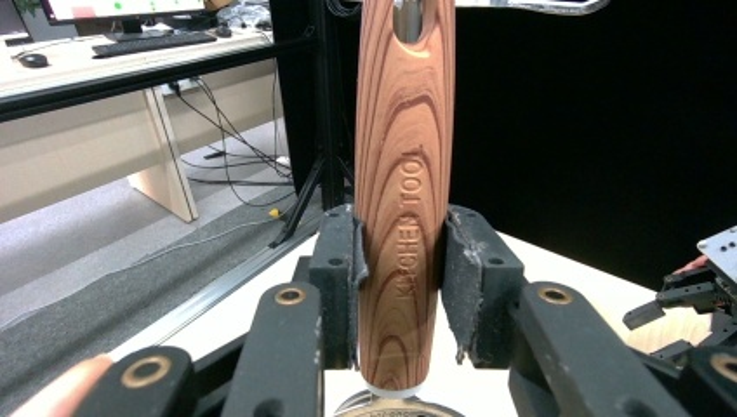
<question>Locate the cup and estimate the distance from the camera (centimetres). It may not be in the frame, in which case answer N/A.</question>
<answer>N/A</answer>
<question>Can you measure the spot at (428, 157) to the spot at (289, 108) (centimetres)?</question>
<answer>133.0 cm.</answer>
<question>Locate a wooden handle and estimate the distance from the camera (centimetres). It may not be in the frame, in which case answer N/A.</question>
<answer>(404, 198), 9.0 cm</answer>
